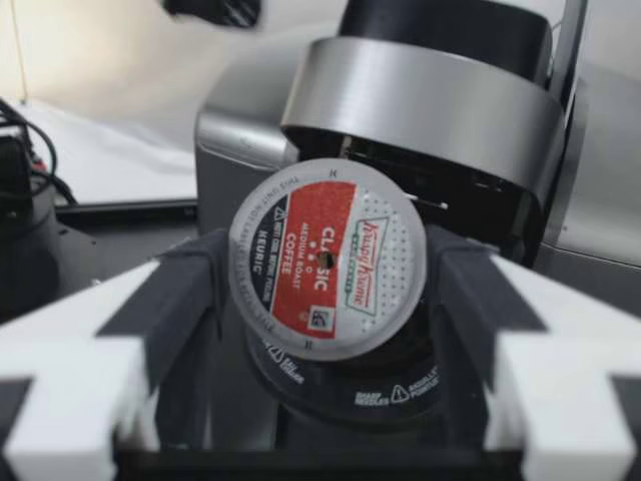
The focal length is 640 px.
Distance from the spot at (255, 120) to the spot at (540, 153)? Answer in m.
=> 0.138
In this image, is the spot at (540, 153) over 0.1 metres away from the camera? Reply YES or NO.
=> YES.
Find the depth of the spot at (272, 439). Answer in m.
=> 0.419
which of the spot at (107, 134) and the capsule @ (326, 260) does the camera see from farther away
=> spot at (107, 134)
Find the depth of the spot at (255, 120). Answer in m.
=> 0.302
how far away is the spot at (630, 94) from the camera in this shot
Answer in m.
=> 0.344
